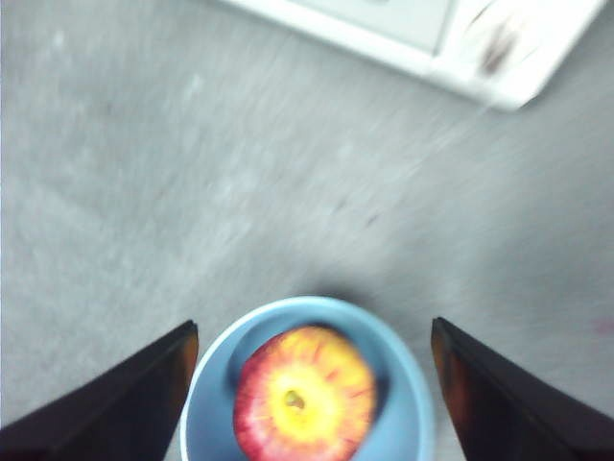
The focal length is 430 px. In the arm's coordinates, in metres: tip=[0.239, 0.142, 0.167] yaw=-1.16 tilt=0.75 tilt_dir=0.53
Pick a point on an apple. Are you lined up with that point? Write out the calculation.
Apple: at (302, 402)
Where the gripper would land, going straight down: (336, 360)
Gap right in the picture ≈ -0.016 m
Gap up in the picture ≈ -0.019 m
Picture right, in the arm's axes = (cos(yaw), sin(yaw)) = (cos(-1.16), sin(-1.16)) = (0.399, -0.917)
Picture up, in the arm's axes = (-sin(yaw), cos(yaw)) = (0.917, 0.399)
Move = gap right × picture right + gap up × picture up = -0.016 × (0.399, -0.917) + (-0.019) × (0.917, 0.399) = (-0.024, 0.007) m
Target = tip + move = (0.239, 0.142) + (-0.024, 0.007) = (0.215, 0.149) m
Distance to move = √((-0.024)² + 0.007²) = 0.025 m
Lined up (within 0.02 m)? 0.025 ≥ 0.02, so no
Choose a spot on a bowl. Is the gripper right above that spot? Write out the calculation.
Bowl: at (409, 385)
Where the gripper would land, going straight down: (336, 360)
Gap right in the picture ≈ 0.036 m
Gap up in the picture ≈ -0.011 m
Picture right, in the arm's axes = (cos(yaw), sin(yaw)) = (cos(-1.16), sin(-1.16)) = (0.399, -0.917)
Picture up, in the arm's axes = (-sin(yaw), cos(yaw)) = (0.917, 0.399)
Move = gap right × picture right + gap up × picture up = 0.036 × (0.399, -0.917) + (-0.011) × (0.917, 0.399) = (0.004, -0.037) m
Target = tip + move = (0.239, 0.142) + (0.004, -0.037) = (0.243, 0.105) m
Distance to move = √(0.004² + (-0.037)²) = 0.037 m
Lined up (within 0.02 m)? 0.037 ≥ 0.02, so no
